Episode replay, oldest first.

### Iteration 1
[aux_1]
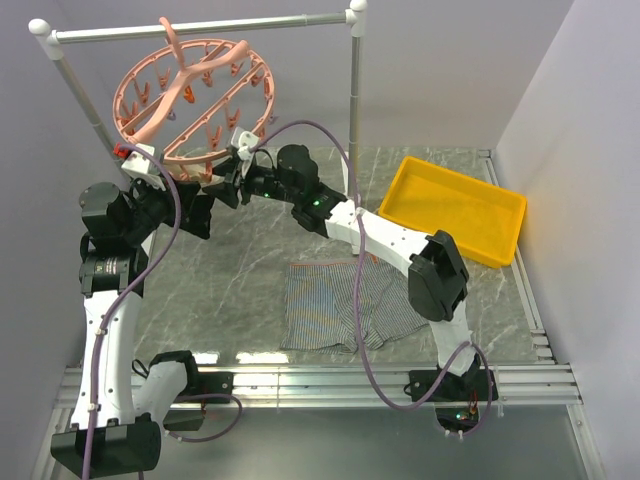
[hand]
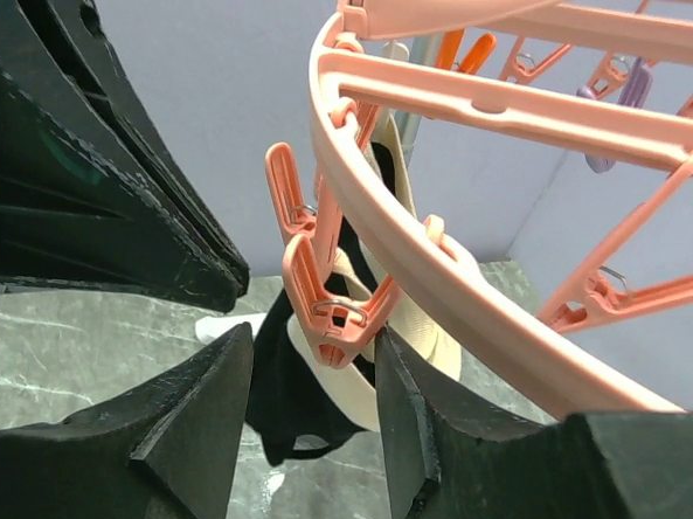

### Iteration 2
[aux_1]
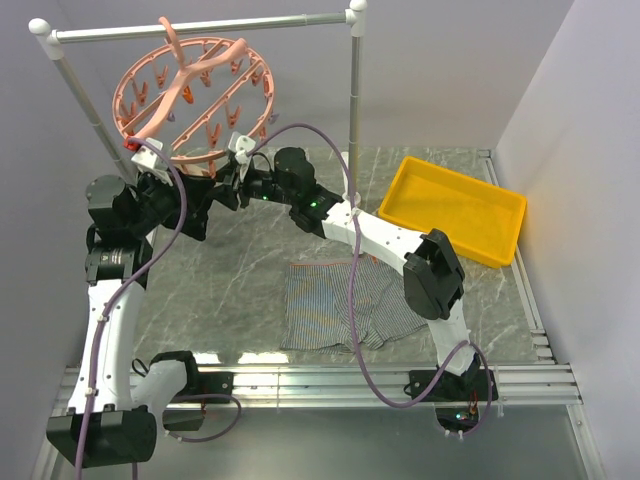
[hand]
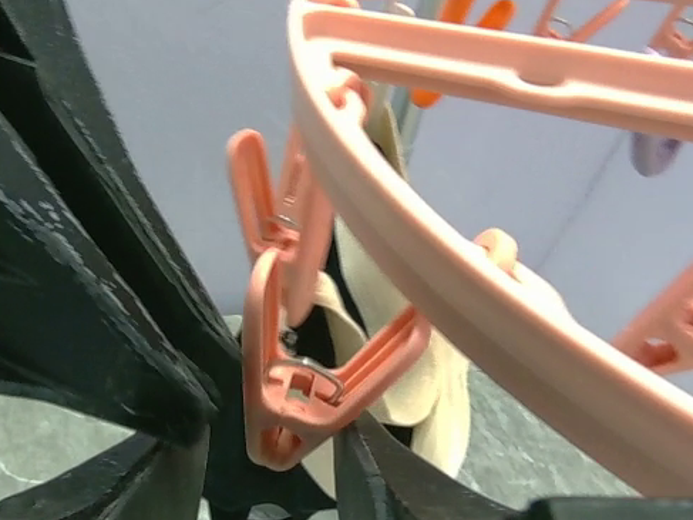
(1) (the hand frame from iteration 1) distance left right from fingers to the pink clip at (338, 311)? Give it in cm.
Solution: right by 0.9cm
